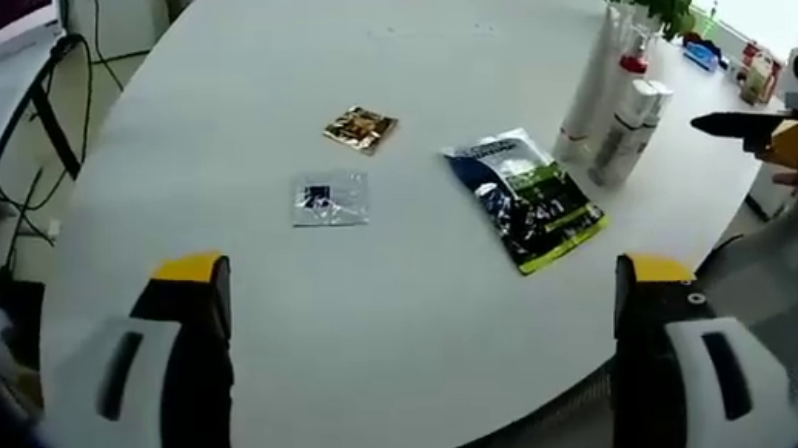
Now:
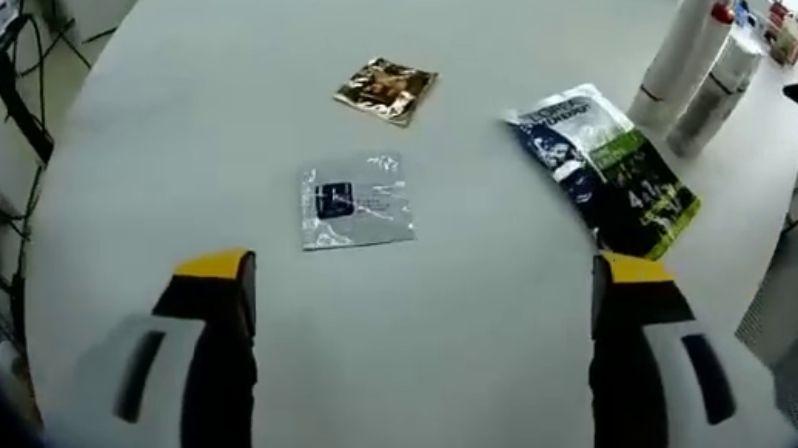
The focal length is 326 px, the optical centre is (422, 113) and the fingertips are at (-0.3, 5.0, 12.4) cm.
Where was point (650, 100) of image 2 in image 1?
[570, 139]
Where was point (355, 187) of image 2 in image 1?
[332, 189]
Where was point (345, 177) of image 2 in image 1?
[326, 184]
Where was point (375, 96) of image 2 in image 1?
[351, 133]
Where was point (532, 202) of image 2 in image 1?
[458, 215]
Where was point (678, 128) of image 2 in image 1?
[595, 161]
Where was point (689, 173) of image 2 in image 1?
[605, 197]
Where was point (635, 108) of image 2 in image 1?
[558, 146]
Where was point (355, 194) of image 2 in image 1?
[331, 195]
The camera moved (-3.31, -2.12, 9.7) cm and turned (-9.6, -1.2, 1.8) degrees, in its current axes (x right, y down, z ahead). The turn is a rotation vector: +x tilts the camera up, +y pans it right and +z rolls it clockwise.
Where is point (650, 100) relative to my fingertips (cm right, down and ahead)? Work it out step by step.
Same point in image 1: (570, 139)
Lens distortion: too large to triangulate
Depth by eye ≈ 24.0 cm
Right of the camera ≈ 20.5 cm
Down from the camera ≈ -1.1 cm
Offset = (right, down, depth) - fingertips = (20.5, -1.1, 24.0) - (-0.3, 5.0, 12.4) = (20.8, -6.1, 11.6) cm
Between the fingers? no
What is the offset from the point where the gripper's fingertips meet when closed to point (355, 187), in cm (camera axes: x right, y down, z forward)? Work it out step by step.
Same point in image 1: (332, 189)
Lens distortion: too large to triangulate
Depth by eye ≈ 19.6 cm
Right of the camera ≈ -4.1 cm
Down from the camera ≈ 4.6 cm
Offset = (right, down, depth) - fingertips = (-4.1, 4.6, 19.6) - (-0.3, 5.0, 12.4) = (-3.8, -0.4, 7.2) cm
Between the fingers? no
